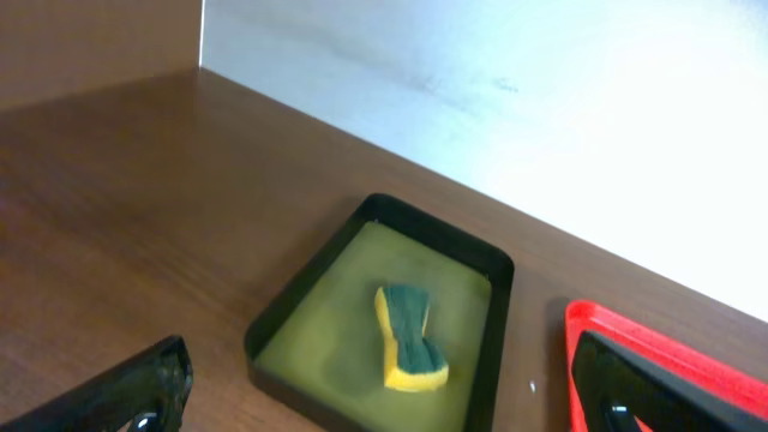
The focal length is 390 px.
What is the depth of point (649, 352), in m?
0.454
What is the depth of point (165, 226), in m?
0.385
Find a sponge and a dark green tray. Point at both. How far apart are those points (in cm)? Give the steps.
Sponge: pixel (414, 360), depth ~ 31.5 cm
Dark green tray: pixel (313, 337), depth ~ 33.3 cm
Gap across the image ~ 8.6 cm
Depth gap = 33.3 - 31.5 = 1.8 cm
Distance = sqrt(gap across the image**2 + depth gap**2) = sqrt(8.6**2 + 1.8**2) = 8.8 cm
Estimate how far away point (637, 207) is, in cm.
58.1
